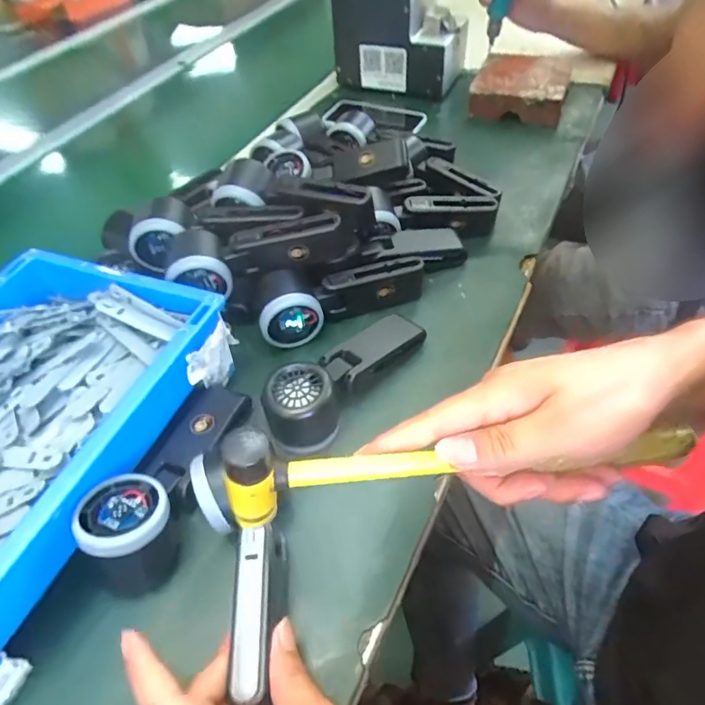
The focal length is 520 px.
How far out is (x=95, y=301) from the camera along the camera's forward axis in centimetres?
44.4

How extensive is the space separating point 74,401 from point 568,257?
2.362ft

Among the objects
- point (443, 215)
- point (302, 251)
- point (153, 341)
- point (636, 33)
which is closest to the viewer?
point (153, 341)

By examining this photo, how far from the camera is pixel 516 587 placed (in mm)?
573

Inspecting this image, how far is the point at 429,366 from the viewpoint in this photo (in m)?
0.481

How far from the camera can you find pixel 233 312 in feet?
1.661

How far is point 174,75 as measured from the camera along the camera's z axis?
113.0cm

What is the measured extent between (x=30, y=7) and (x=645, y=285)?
1.554m

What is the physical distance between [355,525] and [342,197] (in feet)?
0.993

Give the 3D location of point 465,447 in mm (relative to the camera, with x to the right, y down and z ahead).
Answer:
(59, 49, 272)

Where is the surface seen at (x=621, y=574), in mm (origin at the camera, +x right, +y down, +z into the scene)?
(259, 213, 499)

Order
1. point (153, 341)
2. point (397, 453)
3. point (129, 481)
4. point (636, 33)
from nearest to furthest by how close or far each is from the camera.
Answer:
point (397, 453) < point (129, 481) < point (153, 341) < point (636, 33)

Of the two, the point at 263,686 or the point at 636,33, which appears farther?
the point at 636,33

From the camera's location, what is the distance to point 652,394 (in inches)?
10.71

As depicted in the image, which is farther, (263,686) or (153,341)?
(153,341)

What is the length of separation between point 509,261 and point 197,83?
3.519ft

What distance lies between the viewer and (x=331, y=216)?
46.9cm

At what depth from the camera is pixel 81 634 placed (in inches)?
13.51

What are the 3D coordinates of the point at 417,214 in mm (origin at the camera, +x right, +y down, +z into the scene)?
(71, -150, 567)

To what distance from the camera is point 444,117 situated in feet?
2.878

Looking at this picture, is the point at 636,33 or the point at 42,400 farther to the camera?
the point at 636,33

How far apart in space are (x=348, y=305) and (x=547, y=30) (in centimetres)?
72.6

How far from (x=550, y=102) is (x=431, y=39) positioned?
8.33 inches
